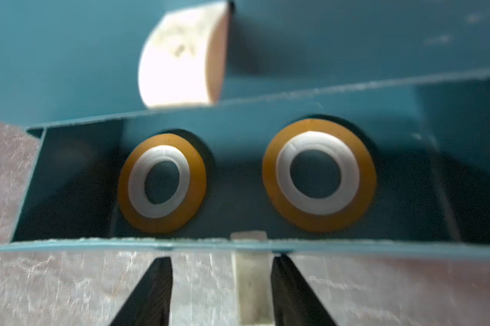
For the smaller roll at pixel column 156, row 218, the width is 5cm.
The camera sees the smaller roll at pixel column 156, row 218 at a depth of 14cm.
